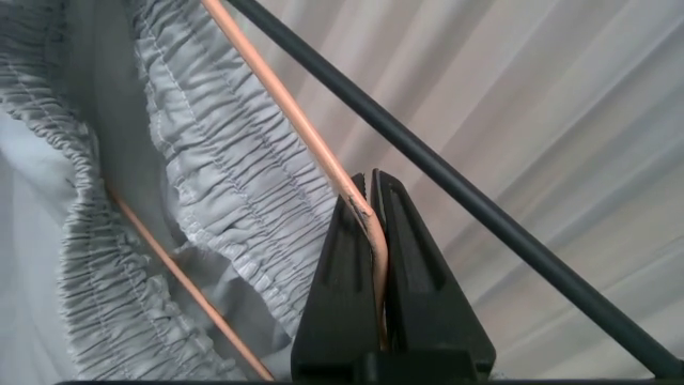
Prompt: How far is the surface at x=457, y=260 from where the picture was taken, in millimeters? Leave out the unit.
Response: 1069

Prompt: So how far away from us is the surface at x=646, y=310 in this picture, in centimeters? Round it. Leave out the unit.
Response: 83

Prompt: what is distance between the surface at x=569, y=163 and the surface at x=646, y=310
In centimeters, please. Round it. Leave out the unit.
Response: 40

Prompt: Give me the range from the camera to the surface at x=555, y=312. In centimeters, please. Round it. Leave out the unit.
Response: 96

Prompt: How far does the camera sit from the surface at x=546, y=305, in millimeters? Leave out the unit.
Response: 967

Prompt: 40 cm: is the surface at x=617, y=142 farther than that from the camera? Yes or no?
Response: Yes.

